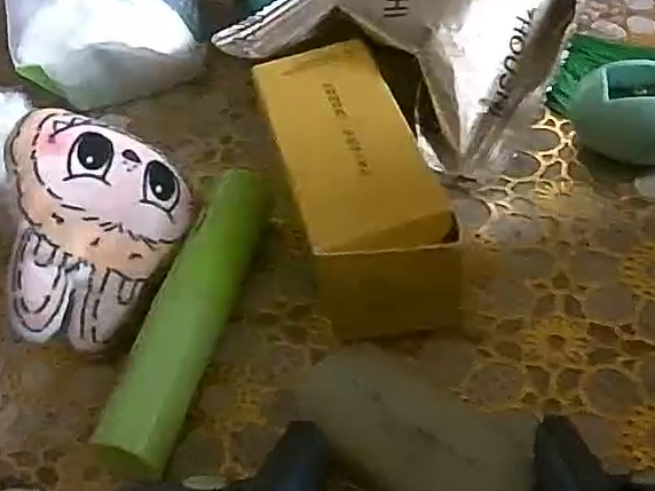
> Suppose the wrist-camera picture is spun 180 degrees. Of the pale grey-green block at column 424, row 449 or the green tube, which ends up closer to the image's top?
the pale grey-green block
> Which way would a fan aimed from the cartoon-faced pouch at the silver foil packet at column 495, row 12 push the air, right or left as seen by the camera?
right
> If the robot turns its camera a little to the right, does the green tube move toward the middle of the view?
no
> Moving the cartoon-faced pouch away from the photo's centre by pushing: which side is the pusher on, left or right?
right
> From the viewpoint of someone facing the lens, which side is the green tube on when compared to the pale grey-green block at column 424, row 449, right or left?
right
